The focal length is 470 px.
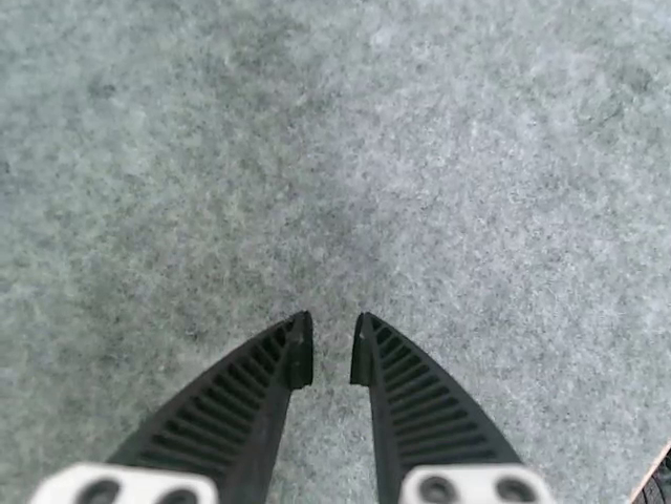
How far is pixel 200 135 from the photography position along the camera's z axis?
0.148m

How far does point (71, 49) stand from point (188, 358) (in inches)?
3.89

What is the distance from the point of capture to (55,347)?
130 millimetres

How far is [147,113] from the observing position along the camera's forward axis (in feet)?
0.476

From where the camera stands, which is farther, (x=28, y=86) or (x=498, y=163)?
(x=498, y=163)

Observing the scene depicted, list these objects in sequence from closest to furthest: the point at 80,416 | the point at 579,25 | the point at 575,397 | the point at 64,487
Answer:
1. the point at 64,487
2. the point at 80,416
3. the point at 575,397
4. the point at 579,25

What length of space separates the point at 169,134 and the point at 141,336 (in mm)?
61

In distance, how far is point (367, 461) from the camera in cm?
14.5

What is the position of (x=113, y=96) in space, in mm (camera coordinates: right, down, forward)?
(-70, -47, 143)

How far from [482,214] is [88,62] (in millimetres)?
136

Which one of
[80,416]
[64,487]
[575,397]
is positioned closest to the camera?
[64,487]

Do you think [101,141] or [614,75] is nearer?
[101,141]

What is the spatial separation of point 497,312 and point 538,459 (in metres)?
0.050

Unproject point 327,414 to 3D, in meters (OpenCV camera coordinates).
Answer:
(-0.005, 0.049, 0.145)

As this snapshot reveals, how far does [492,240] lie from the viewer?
0.167 m

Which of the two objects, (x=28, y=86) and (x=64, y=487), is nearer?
(x=64, y=487)

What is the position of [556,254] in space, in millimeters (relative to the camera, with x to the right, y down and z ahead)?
(76, 1, 172)

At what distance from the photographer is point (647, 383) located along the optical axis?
0.567 ft

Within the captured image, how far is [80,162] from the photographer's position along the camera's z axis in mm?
139

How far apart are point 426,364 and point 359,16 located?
4.90 inches

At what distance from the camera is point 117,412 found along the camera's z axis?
0.431 feet

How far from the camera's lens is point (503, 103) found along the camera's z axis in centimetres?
17.5
